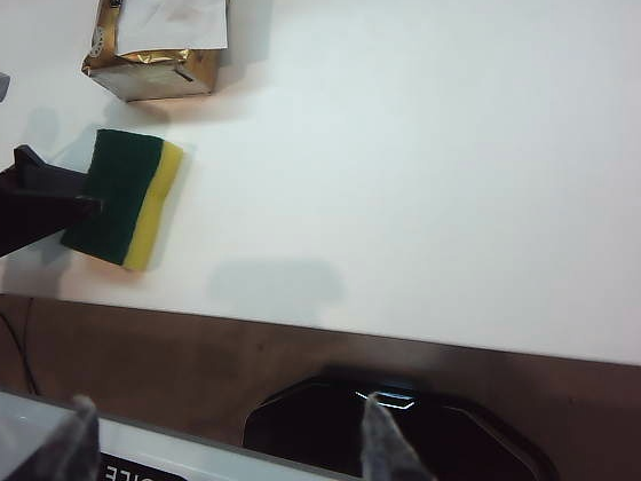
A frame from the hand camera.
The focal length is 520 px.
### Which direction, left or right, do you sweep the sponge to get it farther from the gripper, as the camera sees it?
left

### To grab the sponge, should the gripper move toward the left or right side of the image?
left

